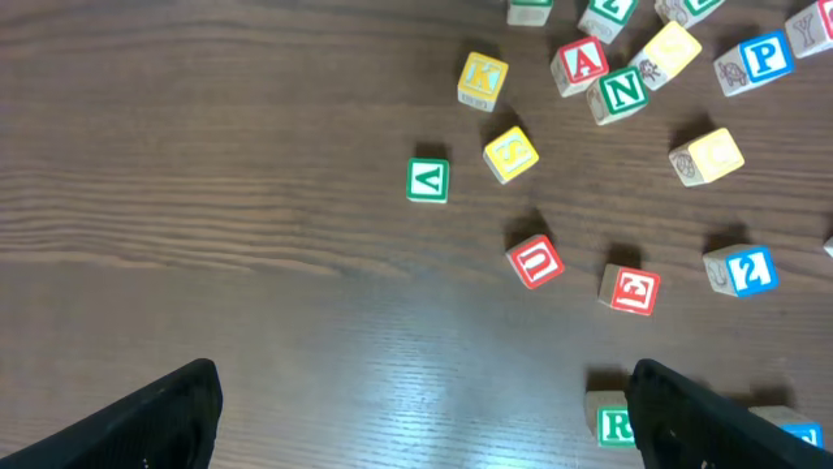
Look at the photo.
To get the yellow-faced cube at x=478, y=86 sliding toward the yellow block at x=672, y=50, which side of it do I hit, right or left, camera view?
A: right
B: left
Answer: B
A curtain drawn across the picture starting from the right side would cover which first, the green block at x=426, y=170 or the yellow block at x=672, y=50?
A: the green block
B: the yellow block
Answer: B
